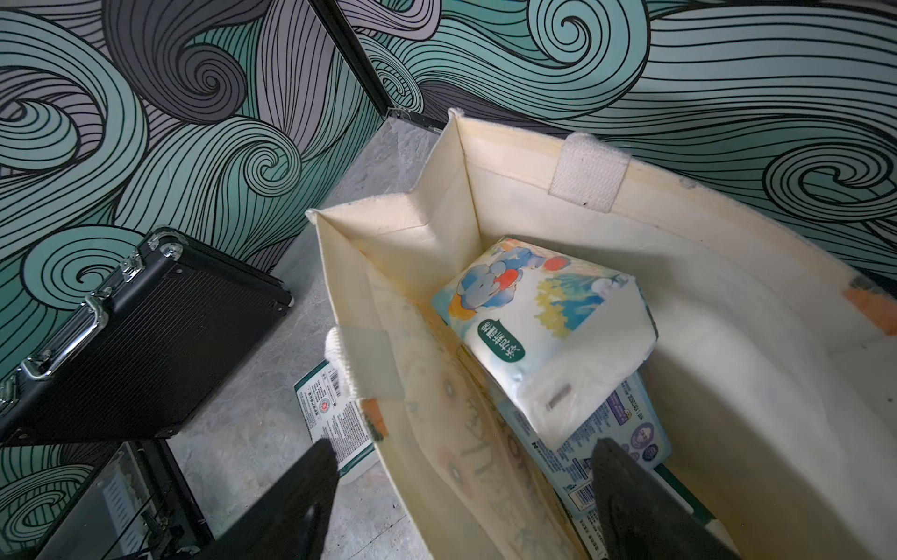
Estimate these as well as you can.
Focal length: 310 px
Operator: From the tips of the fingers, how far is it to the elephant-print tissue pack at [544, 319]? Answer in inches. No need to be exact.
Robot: Estimated at 4in.
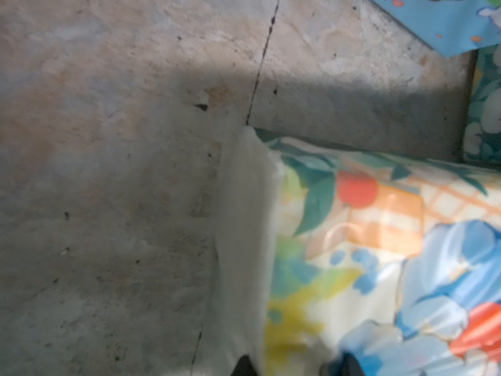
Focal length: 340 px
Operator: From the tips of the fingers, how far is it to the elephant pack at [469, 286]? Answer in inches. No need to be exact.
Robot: Estimated at 2in.
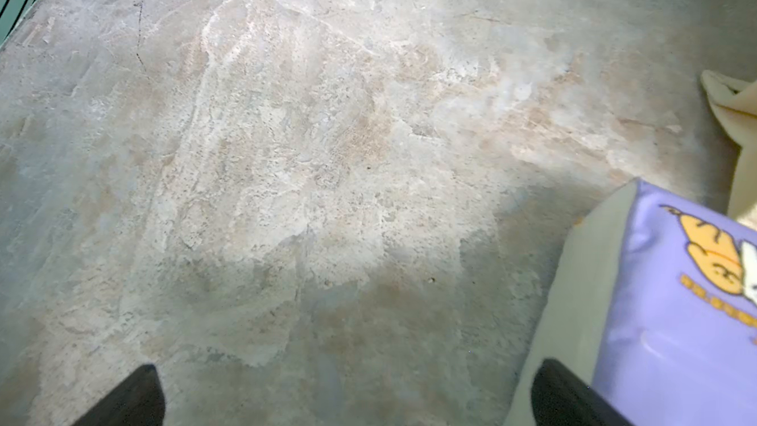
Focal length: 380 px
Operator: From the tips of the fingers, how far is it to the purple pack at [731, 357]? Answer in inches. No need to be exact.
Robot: Estimated at 4in.
